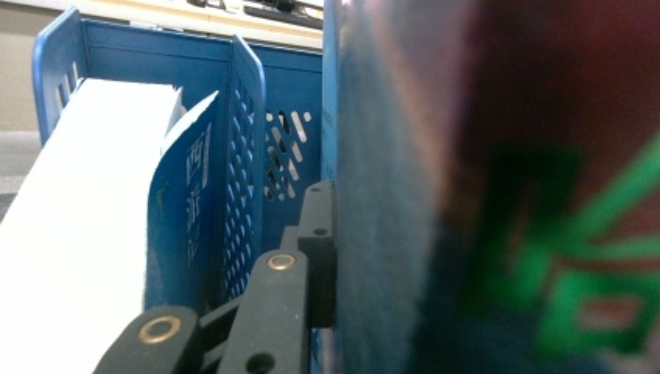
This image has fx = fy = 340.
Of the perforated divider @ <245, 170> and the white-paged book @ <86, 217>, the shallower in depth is the white-paged book.
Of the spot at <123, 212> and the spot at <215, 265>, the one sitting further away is the spot at <215, 265>.
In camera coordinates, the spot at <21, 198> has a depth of 10 cm.
